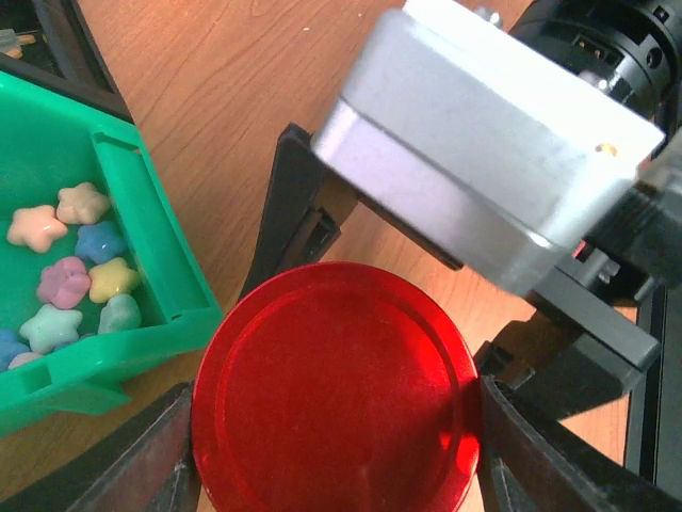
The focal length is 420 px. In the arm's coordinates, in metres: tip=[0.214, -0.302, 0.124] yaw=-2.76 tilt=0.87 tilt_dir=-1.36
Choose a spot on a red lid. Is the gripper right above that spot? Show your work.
Red lid: at (337, 399)
Going straight down, the gripper lands at: (340, 408)
Gap right in the image ≈ -0.002 m
Gap up in the image ≈ 0.001 m
Image right, in the arm's axes = (cos(yaw), sin(yaw)) = (cos(-2.76), sin(-2.76)) = (-0.928, -0.372)
Image up, in the arm's axes = (-sin(yaw), cos(yaw)) = (0.372, -0.928)
Move = gap right × image right + gap up × image up = -0.002 × (-0.928, -0.372) + 0.001 × (0.372, -0.928) = (0.002, 0.000) m
Goal = tip + move = (0.214, -0.302) + (0.002, 0.000) = (0.216, -0.302) m
Length of the move = √(0.002² + 0.000²) = 0.002 m
Lined up (within 0.02 m)? 0.002 < 0.02, so yes
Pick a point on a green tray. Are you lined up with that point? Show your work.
Green tray: at (60, 143)
Going straight down, the gripper lands at: (340, 408)
Gap right in the image ≈ -0.109 m
Gap up in the image ≈ 0.109 m
Image right, in the arm's axes = (cos(yaw), sin(yaw)) = (cos(-2.76), sin(-2.76)) = (-0.928, -0.372)
Image up, in the arm's axes = (-sin(yaw), cos(yaw)) = (0.372, -0.928)
Move = gap right × image right + gap up × image up = -0.109 × (-0.928, -0.372) + 0.109 × (0.372, -0.928) = (0.142, -0.061) m
Goal = tip + move = (0.214, -0.302) + (0.142, -0.061) = (0.356, -0.363) m
Length of the move = √(0.142² + (-0.061)²) = 0.155 m
Lined up (within 0.02 m)? 0.155 ≥ 0.02, so no
